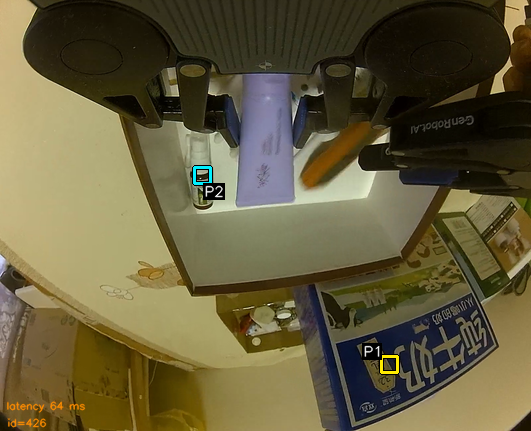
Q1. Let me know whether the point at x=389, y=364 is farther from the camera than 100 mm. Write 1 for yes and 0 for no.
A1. 1

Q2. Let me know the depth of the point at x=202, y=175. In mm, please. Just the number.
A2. 251

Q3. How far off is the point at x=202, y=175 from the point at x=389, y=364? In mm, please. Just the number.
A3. 270

